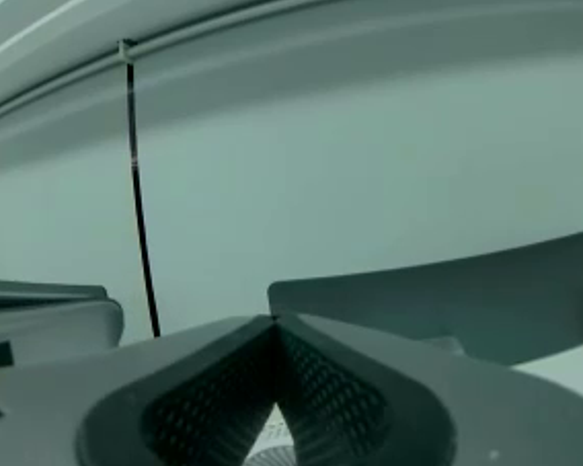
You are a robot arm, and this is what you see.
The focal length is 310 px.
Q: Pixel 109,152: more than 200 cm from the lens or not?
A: nope
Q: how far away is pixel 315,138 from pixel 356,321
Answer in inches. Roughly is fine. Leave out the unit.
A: 19
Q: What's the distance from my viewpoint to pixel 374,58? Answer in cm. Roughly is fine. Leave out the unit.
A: 75
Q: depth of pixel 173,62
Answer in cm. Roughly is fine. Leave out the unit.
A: 87
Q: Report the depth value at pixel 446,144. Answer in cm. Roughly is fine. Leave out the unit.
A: 74
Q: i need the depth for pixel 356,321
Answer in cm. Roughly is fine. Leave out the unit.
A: 58
